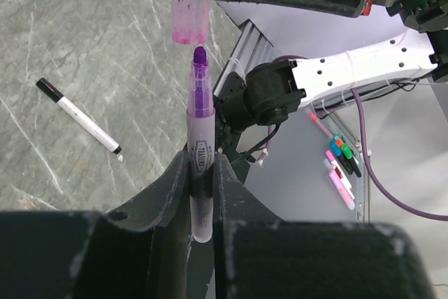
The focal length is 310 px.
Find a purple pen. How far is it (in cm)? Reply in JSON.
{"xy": [199, 126], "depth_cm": 11.6}
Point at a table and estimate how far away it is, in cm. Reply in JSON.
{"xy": [36, 26], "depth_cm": 37.6}
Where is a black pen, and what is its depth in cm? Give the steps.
Pixel: (80, 115)
Endpoints: (38, 80), (122, 155)
Size in the image = sqrt((122 - 38)^2 + (155 - 80)^2) = 113 px
Physical size: about 13.0 cm
Depth = focal length * physical size / size in the image = 310 * 13.0 / 113 = 35.7 cm
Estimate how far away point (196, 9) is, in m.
0.10
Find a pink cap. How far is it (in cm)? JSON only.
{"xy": [181, 14], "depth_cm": 9.6}
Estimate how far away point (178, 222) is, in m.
0.09
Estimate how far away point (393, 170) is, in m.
1.03
